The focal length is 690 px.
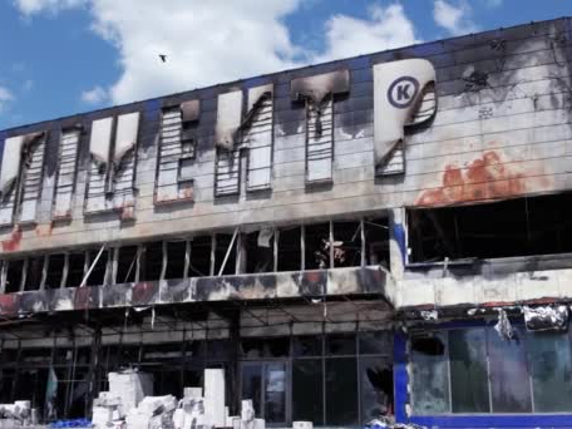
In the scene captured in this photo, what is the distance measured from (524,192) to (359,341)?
7746mm

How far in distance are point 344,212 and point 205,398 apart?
26.5 ft

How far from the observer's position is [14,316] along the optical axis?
27722mm

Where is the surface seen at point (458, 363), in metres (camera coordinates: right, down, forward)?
(5.67, 4.89, 22.38)

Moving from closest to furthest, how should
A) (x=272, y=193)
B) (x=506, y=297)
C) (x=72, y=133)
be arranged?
(x=506, y=297), (x=272, y=193), (x=72, y=133)

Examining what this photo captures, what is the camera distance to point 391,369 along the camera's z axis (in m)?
23.6

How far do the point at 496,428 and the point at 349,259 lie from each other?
8.79 metres

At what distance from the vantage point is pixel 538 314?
69.8 ft

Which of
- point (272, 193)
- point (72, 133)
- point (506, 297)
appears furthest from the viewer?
point (72, 133)

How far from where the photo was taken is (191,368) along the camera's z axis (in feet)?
90.2

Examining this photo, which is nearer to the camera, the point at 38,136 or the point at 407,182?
the point at 407,182

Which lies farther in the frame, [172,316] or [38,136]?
[38,136]

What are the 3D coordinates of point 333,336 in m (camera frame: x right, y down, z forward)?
(1.72, 4.46, 25.00)

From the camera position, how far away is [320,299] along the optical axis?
2272cm

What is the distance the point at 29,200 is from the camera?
1246 inches

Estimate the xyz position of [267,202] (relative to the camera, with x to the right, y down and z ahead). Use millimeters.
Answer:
(-691, -456, 26299)

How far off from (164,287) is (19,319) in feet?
25.4

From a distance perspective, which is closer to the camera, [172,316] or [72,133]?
[172,316]

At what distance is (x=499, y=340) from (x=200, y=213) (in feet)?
40.7

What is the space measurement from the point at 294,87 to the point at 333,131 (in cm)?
265

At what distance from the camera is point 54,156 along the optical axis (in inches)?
1253

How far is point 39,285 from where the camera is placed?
32.0 m

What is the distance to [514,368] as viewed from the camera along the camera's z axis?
71.0 ft
